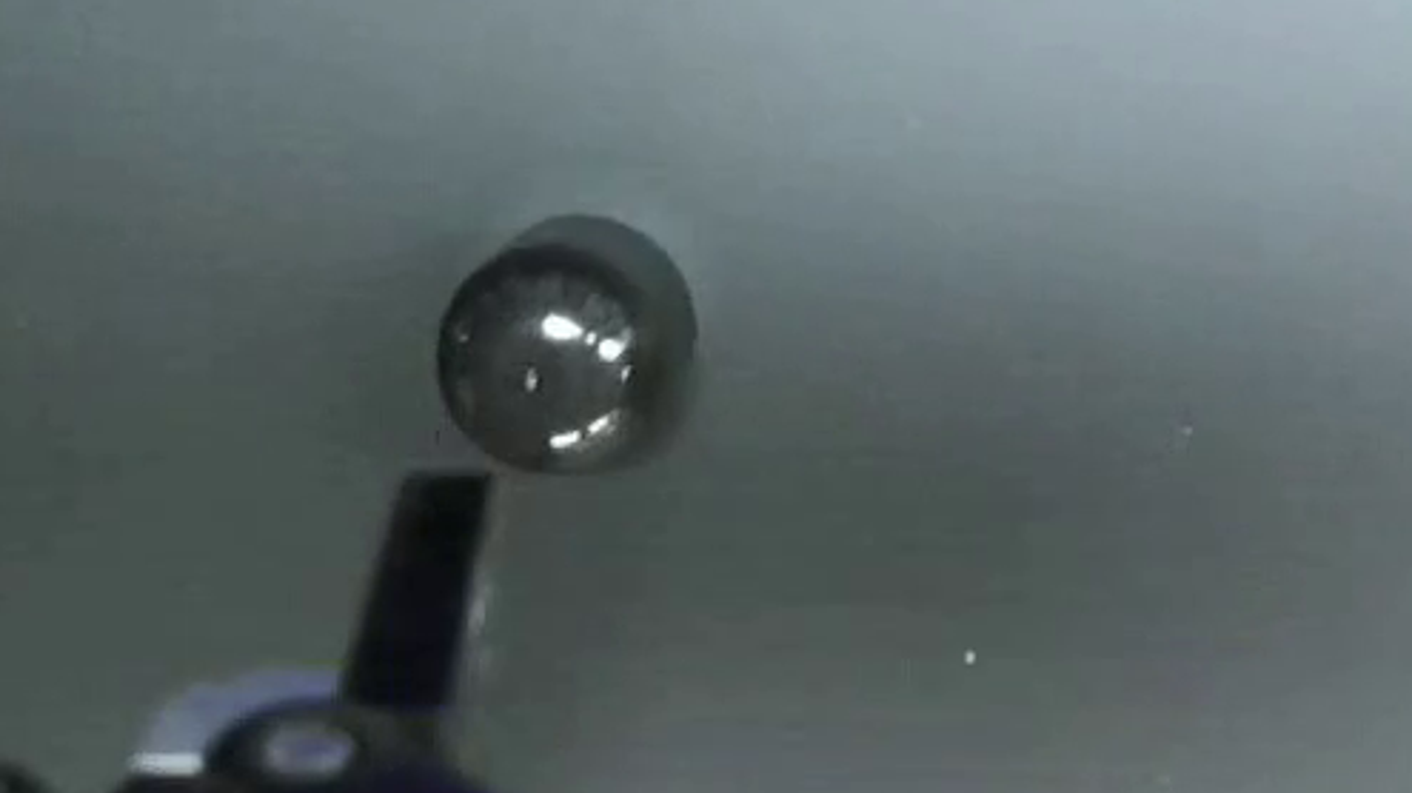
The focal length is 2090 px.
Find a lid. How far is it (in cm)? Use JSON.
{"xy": [569, 349], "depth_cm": 44.8}
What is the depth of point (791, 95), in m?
0.47
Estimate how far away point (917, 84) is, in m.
0.47
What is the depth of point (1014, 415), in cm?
48.5
